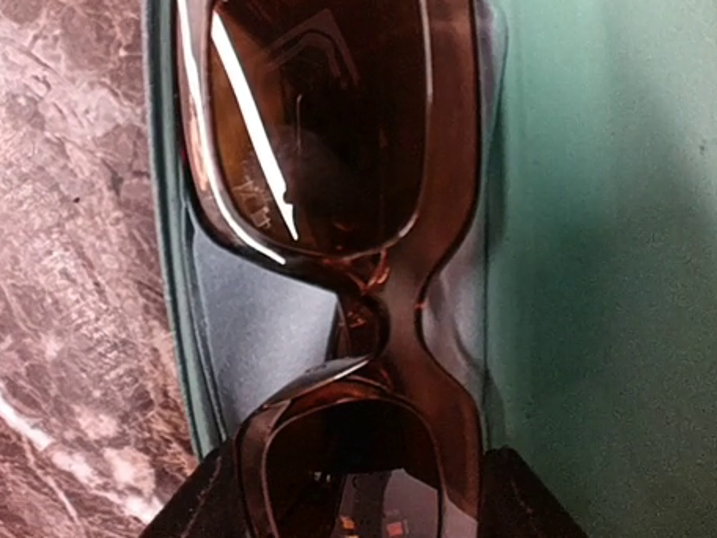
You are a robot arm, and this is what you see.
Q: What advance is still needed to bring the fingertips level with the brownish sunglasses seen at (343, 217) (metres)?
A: Still 0.014m.
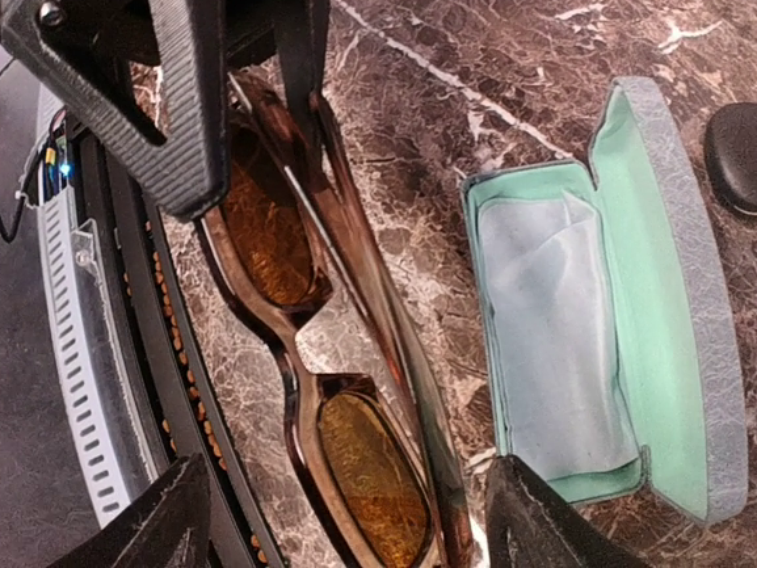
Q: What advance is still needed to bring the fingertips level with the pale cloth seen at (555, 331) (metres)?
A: Still 0.094m.
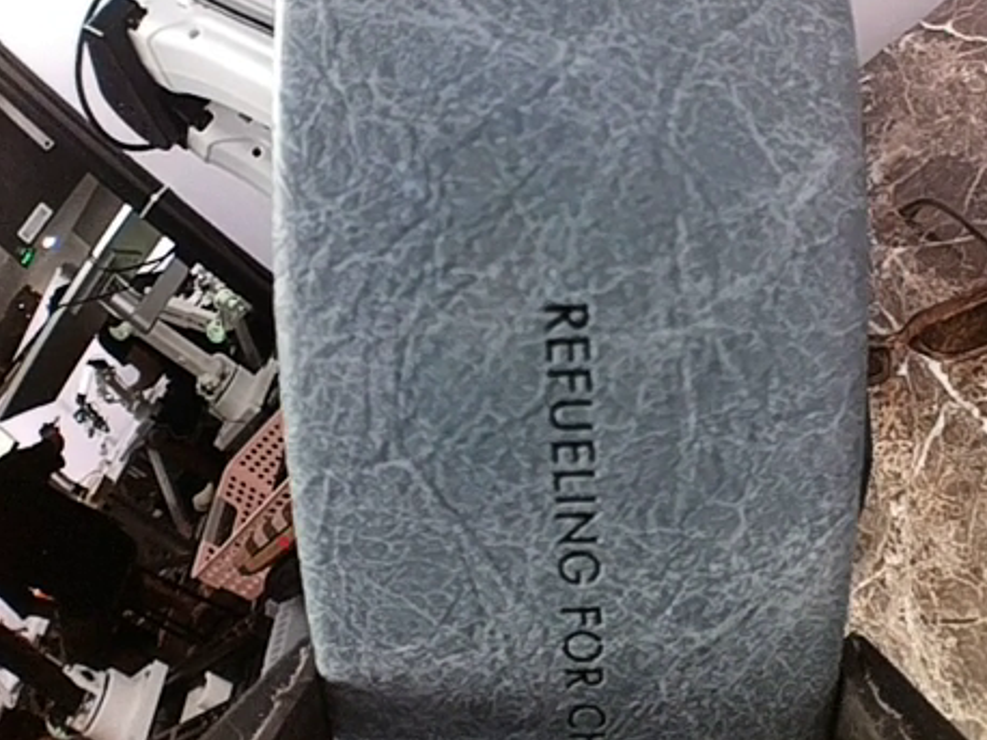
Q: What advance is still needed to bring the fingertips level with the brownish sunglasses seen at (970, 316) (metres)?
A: Still 0.220m.
